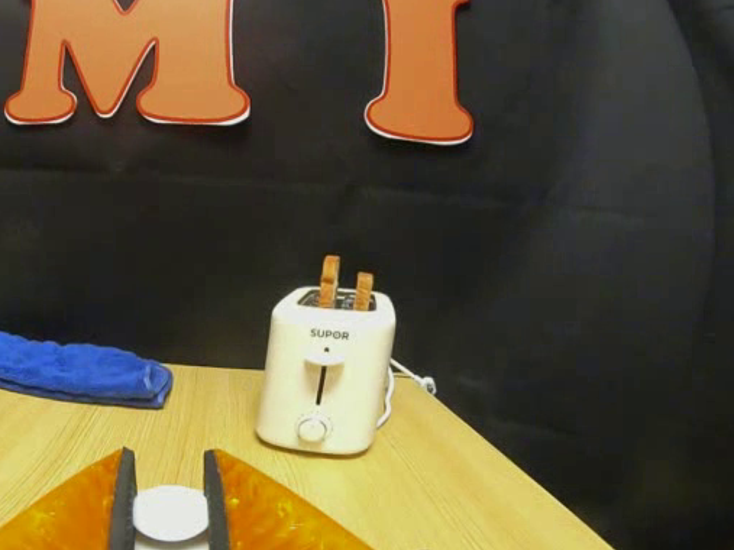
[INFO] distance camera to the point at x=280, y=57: 530 millimeters
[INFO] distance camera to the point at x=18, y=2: 453 millimeters
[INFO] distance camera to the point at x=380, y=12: 532 millimeters
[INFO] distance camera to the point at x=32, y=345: 524 millimeters
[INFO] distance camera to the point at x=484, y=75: 560 millimeters
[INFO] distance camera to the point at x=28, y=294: 549 millimeters
